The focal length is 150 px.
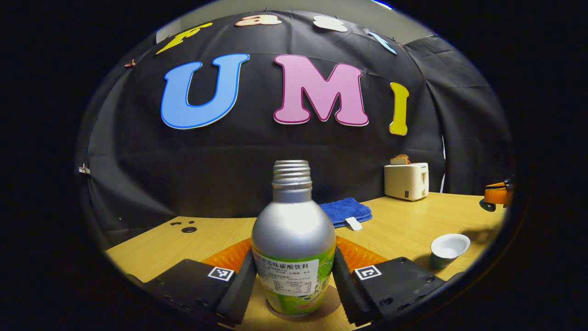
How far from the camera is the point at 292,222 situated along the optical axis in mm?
84

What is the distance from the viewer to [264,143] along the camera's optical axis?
402 millimetres

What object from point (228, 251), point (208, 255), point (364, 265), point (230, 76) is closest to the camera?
point (364, 265)

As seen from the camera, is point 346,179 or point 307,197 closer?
point 307,197

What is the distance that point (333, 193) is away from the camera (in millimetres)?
486

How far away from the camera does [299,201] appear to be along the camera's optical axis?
94mm

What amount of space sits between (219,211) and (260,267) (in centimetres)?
41.2

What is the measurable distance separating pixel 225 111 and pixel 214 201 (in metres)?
0.312

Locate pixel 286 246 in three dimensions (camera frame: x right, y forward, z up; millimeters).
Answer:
(-4, 75, -52)

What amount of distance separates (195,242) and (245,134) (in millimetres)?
355

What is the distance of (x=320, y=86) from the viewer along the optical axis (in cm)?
39.7

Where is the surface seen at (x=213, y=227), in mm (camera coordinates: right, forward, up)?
(-239, 360, -203)

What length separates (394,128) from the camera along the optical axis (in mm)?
501

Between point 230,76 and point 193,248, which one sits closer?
point 193,248

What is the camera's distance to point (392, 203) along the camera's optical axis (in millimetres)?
465

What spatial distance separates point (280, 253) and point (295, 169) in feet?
0.200

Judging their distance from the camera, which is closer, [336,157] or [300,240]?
[300,240]

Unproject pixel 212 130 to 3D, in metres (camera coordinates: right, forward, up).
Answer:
(-0.232, 0.363, 0.123)

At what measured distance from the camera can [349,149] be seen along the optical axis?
46.9 cm

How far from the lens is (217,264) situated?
0.237 ft

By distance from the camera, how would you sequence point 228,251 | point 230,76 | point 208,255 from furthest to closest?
point 230,76, point 208,255, point 228,251

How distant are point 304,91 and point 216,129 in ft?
0.958

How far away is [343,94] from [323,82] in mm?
82
